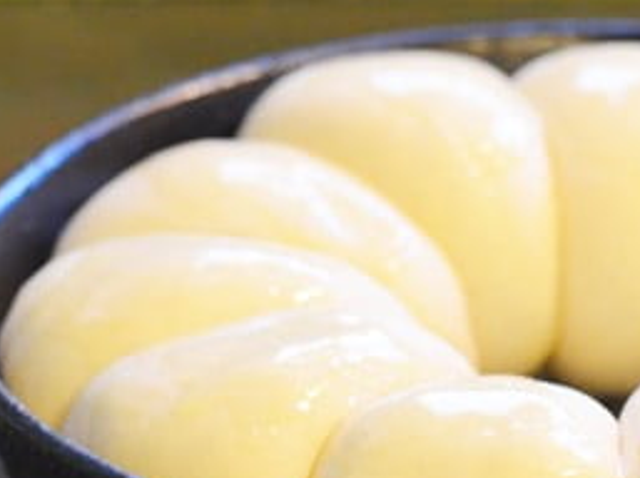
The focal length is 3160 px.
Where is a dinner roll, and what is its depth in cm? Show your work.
Location: (280, 220)
Opposite edges: (120, 175), (449, 265)
Span in pixels = √((449 − 120)² + (265 − 175)²) = 341 px
Physical span ≈ 6.4 cm
Distance from the camera = focal length × physical span ÷ span in pixels = 3160 × 6.4 ÷ 341 = 59.3 cm
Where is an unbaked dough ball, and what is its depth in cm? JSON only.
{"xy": [158, 304], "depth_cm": 54.9}
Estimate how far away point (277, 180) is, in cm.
59.0
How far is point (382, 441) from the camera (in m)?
0.508
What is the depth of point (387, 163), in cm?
60.6
